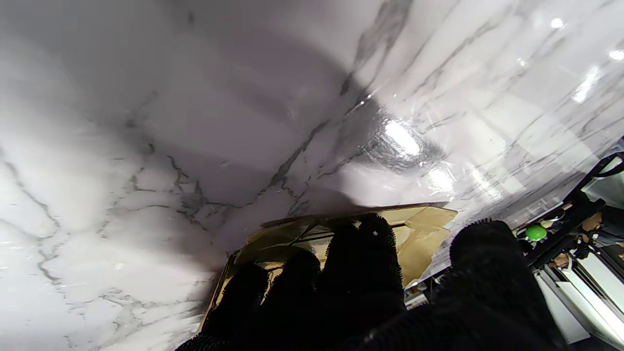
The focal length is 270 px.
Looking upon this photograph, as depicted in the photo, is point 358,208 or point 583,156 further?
point 583,156

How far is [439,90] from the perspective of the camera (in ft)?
0.32

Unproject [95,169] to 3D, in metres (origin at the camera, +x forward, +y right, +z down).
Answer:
(0.069, -0.055, -0.002)

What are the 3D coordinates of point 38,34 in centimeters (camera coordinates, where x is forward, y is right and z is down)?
(4.4, -4.5, -2.4)

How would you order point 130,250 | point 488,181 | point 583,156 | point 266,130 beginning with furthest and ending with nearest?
point 583,156, point 488,181, point 130,250, point 266,130

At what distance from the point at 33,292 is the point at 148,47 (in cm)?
11.1

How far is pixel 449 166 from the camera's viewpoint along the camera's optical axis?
0.534 feet

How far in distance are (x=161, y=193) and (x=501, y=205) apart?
40.3 centimetres

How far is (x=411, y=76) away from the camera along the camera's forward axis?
0.286 ft

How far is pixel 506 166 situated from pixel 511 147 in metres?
0.04

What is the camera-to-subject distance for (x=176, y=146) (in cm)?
7.3

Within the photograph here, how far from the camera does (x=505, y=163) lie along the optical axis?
0.672 ft

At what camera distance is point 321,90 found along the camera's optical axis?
0.08m

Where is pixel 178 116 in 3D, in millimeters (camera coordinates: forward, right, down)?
(66, -32, -15)

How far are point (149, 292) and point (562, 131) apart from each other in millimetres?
300

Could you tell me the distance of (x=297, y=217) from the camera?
5.05 inches

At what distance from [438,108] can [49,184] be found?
129 mm

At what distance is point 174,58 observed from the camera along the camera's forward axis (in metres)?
0.06

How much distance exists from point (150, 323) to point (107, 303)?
0.06 metres

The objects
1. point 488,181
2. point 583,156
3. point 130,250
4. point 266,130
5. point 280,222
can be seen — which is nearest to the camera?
point 266,130

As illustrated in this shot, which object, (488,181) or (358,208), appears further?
(488,181)

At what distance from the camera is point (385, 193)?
0.515 feet

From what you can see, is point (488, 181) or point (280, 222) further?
point (488, 181)
